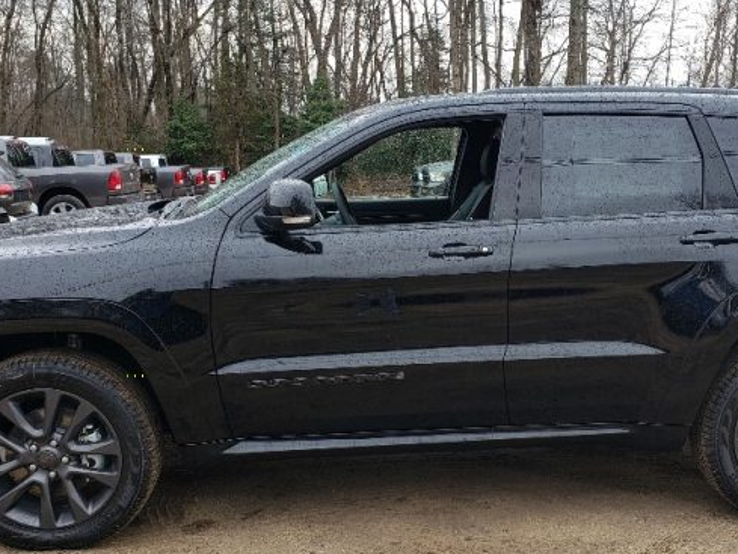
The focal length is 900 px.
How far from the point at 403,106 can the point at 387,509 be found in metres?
1.85

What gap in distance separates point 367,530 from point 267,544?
44 cm

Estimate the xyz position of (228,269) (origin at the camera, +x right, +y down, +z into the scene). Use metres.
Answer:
(-0.57, -0.03, 3.72)

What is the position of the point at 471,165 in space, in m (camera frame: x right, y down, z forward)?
(0.53, -0.57, 4.62)

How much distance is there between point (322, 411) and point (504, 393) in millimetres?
773

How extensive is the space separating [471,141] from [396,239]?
1020mm

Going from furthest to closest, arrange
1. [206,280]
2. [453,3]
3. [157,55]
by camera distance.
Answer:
1. [157,55]
2. [453,3]
3. [206,280]

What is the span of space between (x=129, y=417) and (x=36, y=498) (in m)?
0.55

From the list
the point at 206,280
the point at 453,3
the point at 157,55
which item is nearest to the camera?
the point at 206,280

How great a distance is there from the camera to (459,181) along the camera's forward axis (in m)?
4.83

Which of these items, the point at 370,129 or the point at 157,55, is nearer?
the point at 370,129

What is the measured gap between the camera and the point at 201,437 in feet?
12.5

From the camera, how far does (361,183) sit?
4.86m

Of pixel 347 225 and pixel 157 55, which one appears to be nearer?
pixel 347 225

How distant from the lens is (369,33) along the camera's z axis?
129ft

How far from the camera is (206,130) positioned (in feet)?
120

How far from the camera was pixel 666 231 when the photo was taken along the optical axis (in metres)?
3.78

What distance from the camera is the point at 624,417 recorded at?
12.6 ft

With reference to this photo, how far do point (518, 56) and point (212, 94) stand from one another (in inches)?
502

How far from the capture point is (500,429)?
3.85 metres

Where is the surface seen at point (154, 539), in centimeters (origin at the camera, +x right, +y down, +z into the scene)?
(-92, 113, 390)

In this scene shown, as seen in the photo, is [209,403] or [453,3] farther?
[453,3]

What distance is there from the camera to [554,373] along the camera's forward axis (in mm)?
3763
